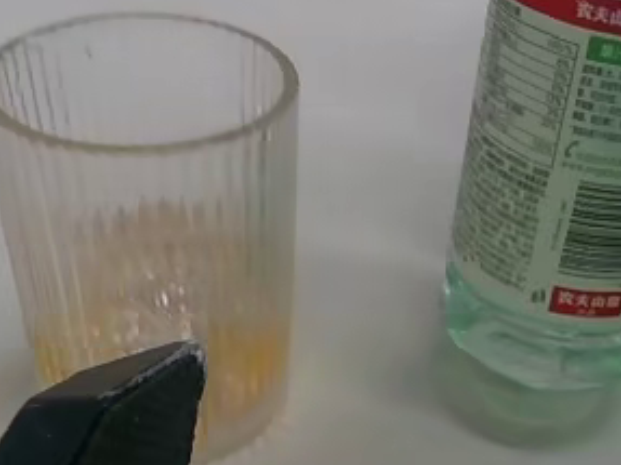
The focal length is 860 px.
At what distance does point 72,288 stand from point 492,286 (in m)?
0.10

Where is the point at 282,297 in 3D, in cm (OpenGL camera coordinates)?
(-0.7, -1.6, -21.7)

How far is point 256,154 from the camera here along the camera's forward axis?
0.18m

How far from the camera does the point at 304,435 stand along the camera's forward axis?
225mm

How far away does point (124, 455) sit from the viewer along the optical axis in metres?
0.08

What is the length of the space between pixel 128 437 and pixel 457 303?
0.16 m

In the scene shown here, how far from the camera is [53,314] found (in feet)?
0.65

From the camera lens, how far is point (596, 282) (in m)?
0.20

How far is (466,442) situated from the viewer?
223mm

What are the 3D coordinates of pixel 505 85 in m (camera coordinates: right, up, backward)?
(0.044, 0.033, -0.190)

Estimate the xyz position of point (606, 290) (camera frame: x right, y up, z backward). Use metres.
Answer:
(0.071, -0.014, -0.200)

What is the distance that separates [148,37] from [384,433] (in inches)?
4.62

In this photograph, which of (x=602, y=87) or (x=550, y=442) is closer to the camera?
(x=602, y=87)

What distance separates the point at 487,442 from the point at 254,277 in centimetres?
7.8

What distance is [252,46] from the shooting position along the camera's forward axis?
21.2 cm

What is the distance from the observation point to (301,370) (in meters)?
0.24

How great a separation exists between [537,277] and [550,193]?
2.3cm

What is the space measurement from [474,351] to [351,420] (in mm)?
38

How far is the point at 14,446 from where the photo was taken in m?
0.07
